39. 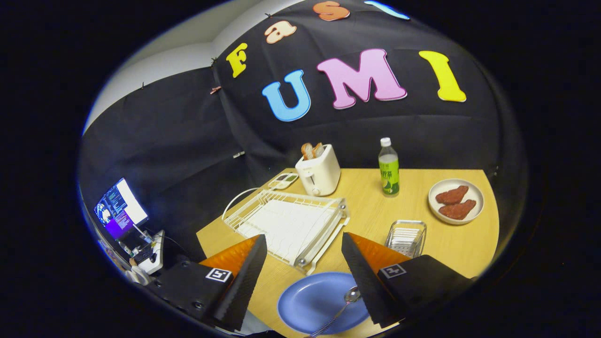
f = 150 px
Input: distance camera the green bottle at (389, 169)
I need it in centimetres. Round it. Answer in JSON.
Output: {"result_cm": 38}
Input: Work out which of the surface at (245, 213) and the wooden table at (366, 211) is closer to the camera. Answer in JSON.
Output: {"result": "wooden table at (366, 211)"}
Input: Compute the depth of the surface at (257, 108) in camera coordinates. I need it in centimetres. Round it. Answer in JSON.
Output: {"result_cm": 88}
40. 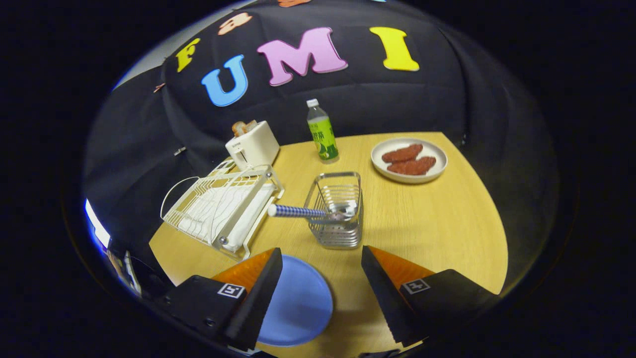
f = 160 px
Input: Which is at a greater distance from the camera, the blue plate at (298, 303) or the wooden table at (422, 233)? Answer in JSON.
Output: {"result": "wooden table"}
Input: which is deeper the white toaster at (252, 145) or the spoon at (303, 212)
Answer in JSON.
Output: {"result": "white toaster"}
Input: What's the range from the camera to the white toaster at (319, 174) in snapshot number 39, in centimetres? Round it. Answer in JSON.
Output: {"result_cm": 52}
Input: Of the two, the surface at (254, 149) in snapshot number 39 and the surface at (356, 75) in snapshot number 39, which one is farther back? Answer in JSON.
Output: {"result": "surface at (254, 149) in snapshot number 39"}
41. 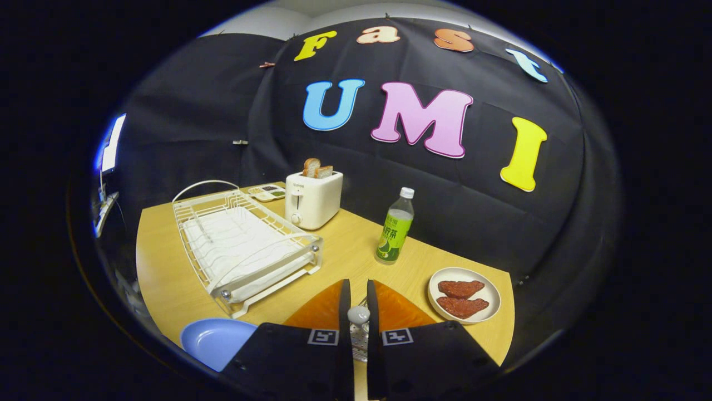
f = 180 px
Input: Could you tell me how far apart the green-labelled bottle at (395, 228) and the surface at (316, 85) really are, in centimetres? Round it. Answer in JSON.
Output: {"result_cm": 84}
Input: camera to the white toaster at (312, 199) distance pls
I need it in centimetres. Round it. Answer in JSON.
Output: {"result_cm": 45}
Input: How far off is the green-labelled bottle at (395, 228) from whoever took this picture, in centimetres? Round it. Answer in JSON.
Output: {"result_cm": 38}
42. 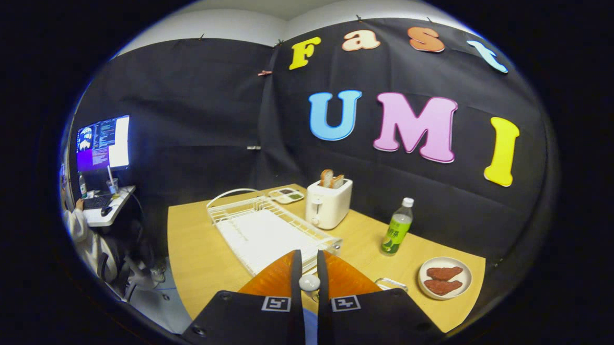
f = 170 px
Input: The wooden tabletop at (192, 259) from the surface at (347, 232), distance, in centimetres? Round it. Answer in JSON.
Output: {"result_cm": 51}
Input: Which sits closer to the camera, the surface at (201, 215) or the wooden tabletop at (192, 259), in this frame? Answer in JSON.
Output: {"result": "wooden tabletop at (192, 259)"}
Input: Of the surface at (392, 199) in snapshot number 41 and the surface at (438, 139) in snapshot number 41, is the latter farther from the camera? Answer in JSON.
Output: {"result": false}
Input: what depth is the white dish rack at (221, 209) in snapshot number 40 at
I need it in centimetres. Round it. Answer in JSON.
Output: {"result_cm": 42}
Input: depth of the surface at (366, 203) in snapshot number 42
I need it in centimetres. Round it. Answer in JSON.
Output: {"result_cm": 75}
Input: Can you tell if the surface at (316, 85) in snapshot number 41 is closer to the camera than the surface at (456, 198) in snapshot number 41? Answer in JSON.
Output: {"result": false}
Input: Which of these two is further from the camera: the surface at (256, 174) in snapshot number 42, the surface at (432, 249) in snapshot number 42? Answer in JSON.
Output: {"result": "surface at (256, 174) in snapshot number 42"}
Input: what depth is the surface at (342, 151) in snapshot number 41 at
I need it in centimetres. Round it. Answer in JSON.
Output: {"result_cm": 71}
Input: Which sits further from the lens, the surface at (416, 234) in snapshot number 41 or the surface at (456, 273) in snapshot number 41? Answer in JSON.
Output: {"result": "surface at (416, 234) in snapshot number 41"}
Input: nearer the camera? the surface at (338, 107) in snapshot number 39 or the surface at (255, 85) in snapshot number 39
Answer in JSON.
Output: {"result": "surface at (338, 107) in snapshot number 39"}
